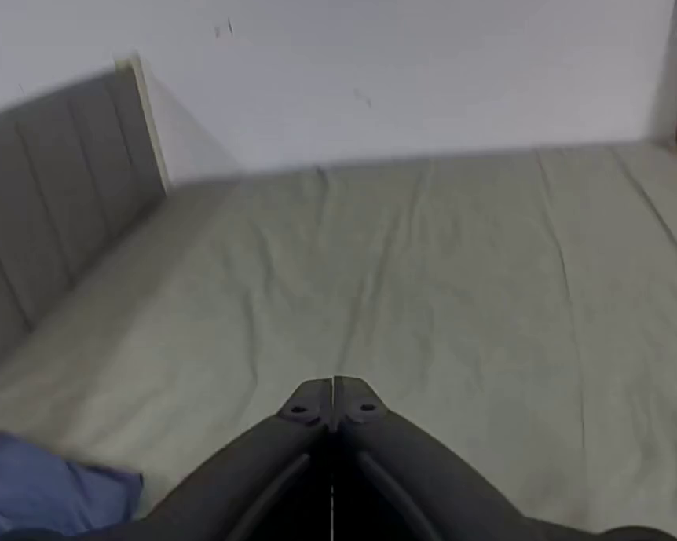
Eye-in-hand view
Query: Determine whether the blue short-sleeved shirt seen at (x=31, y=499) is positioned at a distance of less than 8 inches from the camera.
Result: No.
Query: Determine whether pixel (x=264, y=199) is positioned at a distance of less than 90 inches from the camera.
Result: Yes.
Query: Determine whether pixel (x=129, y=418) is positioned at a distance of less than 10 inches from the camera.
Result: No.
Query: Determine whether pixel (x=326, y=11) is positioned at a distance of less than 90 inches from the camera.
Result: Yes.
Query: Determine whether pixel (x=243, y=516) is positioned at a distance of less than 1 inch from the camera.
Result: No.
